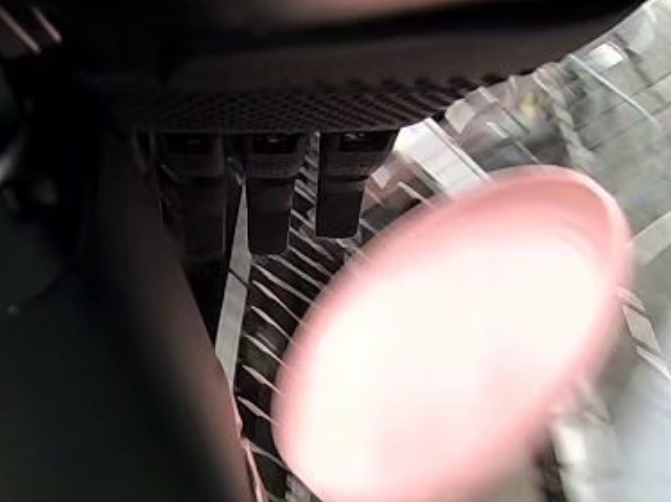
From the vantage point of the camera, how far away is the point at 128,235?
2.22 inches

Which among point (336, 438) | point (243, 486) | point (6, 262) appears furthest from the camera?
point (336, 438)

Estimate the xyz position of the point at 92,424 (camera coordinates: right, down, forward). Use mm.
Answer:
(-27, 19, 56)

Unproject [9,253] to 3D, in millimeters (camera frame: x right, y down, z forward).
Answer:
(-30, 0, 46)

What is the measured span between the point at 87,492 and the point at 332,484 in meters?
0.249

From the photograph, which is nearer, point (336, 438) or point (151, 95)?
point (151, 95)

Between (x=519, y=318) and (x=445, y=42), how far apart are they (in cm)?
25.4

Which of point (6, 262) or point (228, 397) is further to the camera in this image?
point (228, 397)

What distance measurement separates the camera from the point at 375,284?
1.147 feet

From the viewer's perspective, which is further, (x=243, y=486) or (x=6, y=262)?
(x=243, y=486)

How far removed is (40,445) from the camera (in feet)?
0.179

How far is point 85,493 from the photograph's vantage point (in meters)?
0.060

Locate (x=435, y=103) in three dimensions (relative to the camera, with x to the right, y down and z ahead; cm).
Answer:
(1.2, -1.8, 7.0)

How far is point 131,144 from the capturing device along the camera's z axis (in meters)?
0.061

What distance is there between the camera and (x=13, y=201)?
0.045 m

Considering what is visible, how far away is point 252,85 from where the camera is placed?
0.060m

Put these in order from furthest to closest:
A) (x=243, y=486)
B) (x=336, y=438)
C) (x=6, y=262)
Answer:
(x=336, y=438) > (x=243, y=486) > (x=6, y=262)

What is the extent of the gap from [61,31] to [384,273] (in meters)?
0.307

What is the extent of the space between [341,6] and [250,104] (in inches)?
0.73

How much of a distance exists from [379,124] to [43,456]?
0.059m

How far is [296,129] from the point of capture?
7.4 cm

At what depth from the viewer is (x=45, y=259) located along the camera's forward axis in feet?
0.156

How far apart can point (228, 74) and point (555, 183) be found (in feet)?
0.874
